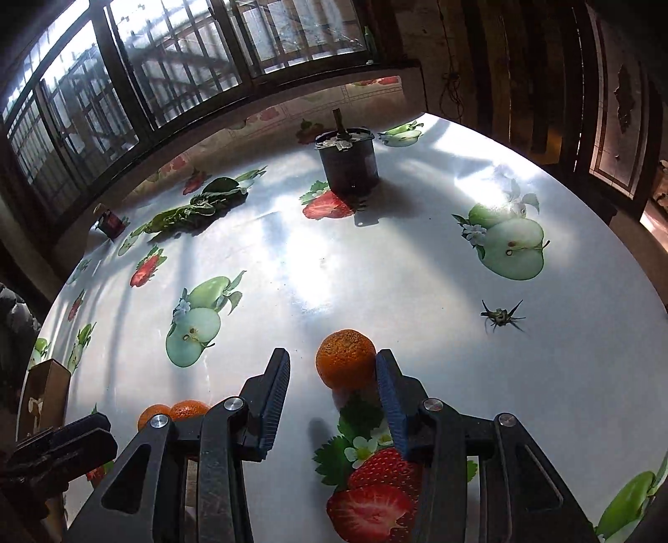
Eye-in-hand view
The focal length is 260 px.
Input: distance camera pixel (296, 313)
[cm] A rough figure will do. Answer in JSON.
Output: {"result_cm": 18}
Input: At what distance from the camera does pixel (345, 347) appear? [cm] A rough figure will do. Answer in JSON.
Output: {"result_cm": 12}
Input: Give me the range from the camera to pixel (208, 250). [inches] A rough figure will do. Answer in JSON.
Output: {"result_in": 10}
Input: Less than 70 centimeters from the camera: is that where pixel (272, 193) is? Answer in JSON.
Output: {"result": true}
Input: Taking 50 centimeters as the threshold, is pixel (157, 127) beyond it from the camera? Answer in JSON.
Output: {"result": true}
